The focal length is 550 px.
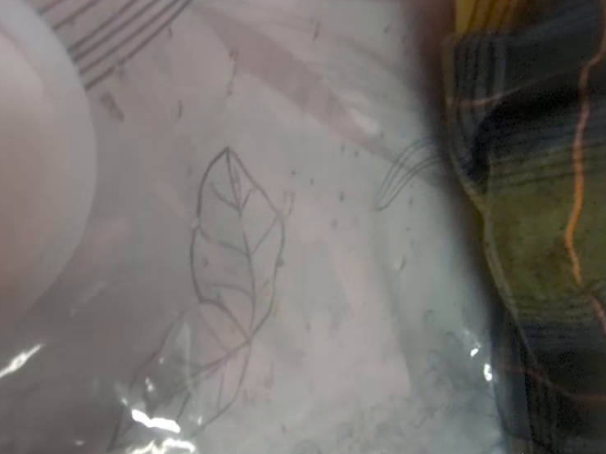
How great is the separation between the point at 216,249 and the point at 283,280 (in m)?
0.022

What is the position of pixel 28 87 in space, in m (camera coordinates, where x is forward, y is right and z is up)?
(0.091, -0.050, 0.024)

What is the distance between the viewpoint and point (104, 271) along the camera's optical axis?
0.339ft

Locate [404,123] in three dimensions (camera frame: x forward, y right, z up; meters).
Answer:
(0.174, 0.028, 0.029)

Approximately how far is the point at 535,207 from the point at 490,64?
0.134ft

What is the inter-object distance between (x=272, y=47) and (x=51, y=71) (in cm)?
5.7

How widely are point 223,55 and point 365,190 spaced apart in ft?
0.189

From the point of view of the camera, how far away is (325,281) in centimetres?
15.0

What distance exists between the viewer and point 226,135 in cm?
12.5

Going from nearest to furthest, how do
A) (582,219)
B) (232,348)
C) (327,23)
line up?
(232,348)
(327,23)
(582,219)

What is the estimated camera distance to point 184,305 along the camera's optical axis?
11.7cm

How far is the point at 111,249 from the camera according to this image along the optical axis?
104 millimetres

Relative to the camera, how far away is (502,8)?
0.166 m

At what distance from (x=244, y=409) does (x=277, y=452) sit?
0.016 meters

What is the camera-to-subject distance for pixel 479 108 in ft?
0.560

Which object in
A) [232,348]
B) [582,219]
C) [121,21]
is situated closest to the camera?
[121,21]

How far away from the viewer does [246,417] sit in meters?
0.132

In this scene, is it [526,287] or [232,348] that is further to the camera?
[526,287]

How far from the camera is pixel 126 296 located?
10.7cm

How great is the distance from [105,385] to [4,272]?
30mm

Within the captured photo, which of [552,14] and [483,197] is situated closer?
[552,14]

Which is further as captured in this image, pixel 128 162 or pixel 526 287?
pixel 526 287

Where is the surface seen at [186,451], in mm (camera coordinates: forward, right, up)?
(119, -26, -47)
